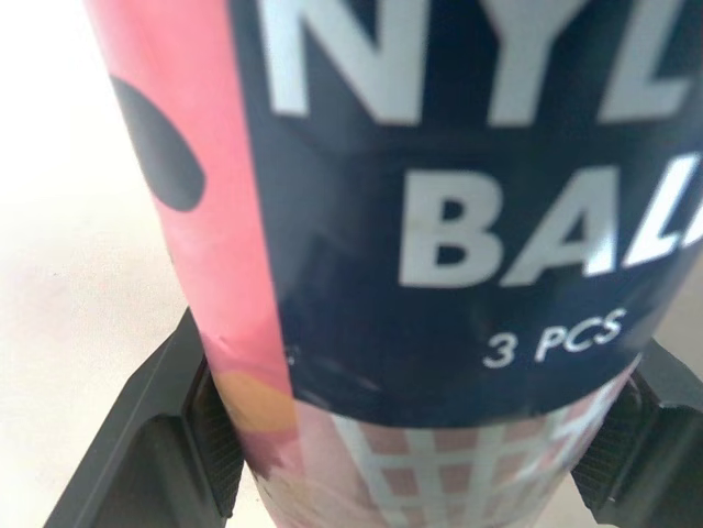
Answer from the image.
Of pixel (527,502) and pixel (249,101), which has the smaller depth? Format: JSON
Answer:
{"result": "pixel (249,101)"}
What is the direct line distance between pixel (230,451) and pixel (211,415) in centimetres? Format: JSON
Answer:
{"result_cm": 0.9}
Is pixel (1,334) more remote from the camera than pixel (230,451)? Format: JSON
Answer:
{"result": true}
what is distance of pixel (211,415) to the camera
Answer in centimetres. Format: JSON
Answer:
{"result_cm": 6.2}
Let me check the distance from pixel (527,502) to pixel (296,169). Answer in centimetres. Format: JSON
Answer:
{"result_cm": 5.8}
